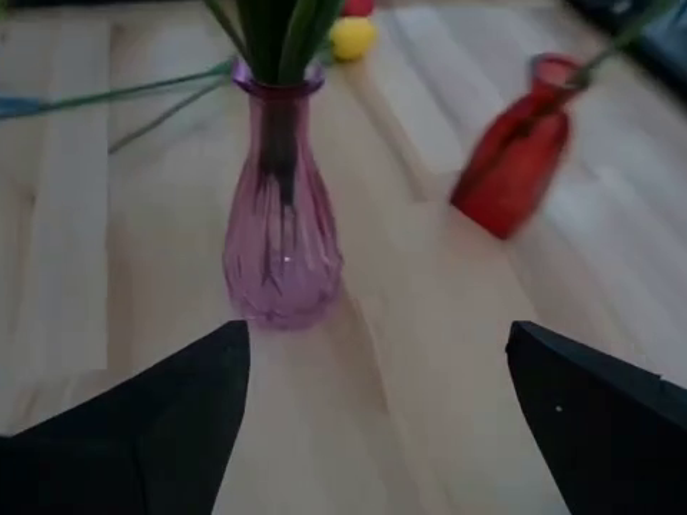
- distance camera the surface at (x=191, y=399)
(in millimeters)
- 73 millimeters
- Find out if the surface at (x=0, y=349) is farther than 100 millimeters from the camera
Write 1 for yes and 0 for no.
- 1
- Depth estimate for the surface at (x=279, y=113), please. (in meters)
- 0.175 meters
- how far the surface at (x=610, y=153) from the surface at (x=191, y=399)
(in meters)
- 0.419 meters
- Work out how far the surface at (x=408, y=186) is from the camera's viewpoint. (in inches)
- 13.5 inches
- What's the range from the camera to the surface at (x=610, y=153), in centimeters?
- 39.1 centimeters
